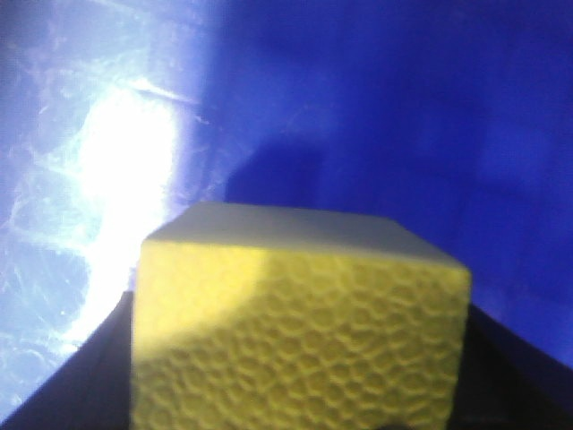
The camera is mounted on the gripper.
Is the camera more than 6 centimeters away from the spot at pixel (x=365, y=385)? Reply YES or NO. YES
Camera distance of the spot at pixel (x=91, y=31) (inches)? 5.9
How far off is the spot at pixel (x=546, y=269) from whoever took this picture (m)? 0.163
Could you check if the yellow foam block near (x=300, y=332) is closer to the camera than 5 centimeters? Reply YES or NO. NO
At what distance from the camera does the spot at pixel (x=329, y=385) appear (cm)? 7.6
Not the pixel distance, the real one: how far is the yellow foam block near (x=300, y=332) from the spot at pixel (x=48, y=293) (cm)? 11.8
